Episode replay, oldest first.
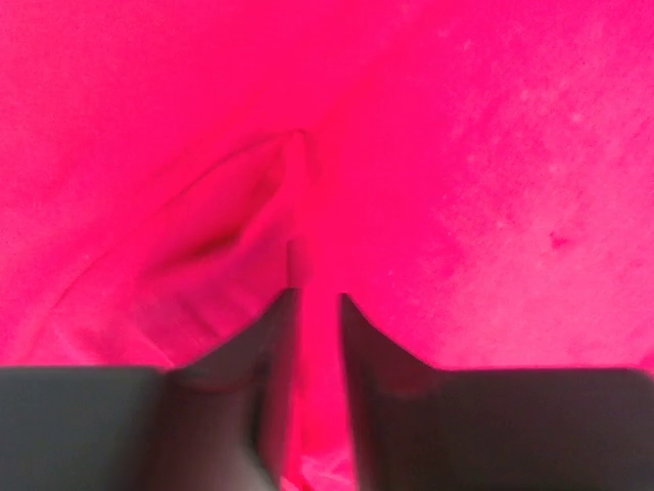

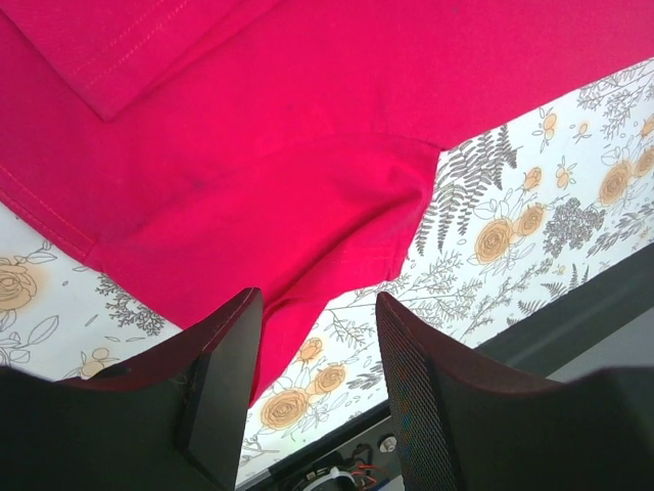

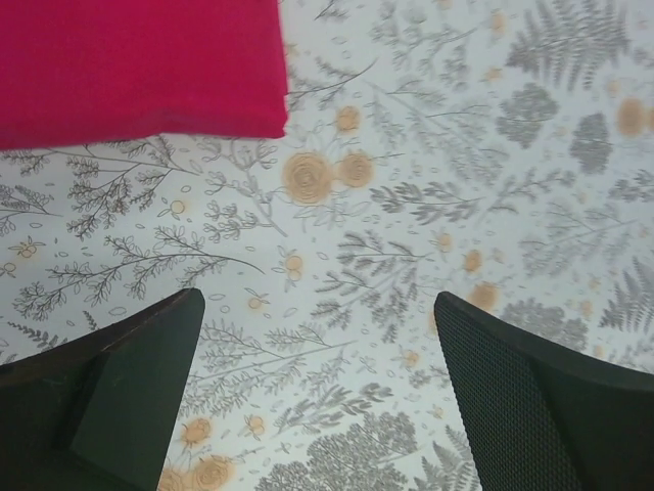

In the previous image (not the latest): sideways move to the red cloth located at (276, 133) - Left 0.8 in.
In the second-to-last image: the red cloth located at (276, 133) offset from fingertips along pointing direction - 3.9 in.
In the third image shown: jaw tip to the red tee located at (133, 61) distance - 8.0 in.
